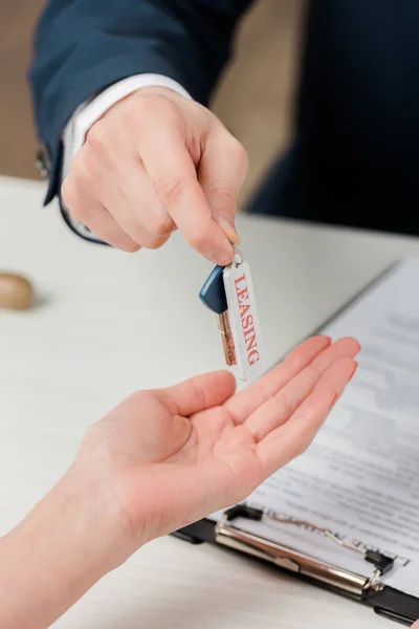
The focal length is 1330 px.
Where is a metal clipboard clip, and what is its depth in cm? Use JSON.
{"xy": [296, 557], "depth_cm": 79.2}
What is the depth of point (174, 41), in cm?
114.4
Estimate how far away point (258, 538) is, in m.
0.803
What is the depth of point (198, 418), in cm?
85.6
